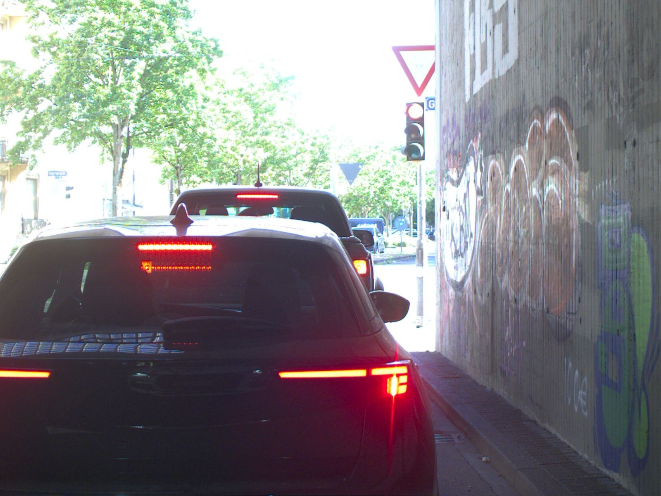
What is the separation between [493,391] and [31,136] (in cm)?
4853

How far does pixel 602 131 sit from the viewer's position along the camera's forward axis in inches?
327

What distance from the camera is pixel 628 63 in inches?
301

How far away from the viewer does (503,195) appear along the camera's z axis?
39.1 ft

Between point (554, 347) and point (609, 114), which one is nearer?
point (609, 114)

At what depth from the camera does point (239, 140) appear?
2646 inches

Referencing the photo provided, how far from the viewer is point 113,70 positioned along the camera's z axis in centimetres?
5773

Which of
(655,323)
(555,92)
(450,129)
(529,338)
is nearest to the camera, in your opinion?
(655,323)

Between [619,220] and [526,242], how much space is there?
299 cm

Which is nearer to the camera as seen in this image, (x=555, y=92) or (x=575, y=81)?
(x=575, y=81)

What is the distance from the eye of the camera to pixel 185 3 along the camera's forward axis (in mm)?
54807

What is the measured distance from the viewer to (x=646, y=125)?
738 centimetres

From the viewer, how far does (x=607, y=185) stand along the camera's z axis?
26.6 feet

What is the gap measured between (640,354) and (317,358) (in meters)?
3.45

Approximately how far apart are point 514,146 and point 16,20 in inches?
2162

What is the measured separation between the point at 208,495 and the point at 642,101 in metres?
3.93

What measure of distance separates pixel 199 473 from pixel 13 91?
2087 inches

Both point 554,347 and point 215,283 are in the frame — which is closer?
point 215,283

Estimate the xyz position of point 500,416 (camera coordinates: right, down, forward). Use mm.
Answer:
(1275, 1253, 10665)

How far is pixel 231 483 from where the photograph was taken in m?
4.33

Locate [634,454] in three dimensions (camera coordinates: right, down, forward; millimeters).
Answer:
(1610, 1086, 7521)

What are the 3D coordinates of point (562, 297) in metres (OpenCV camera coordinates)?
(1.55, 0.33, 9.50)

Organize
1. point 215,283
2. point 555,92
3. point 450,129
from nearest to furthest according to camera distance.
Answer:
point 215,283
point 555,92
point 450,129
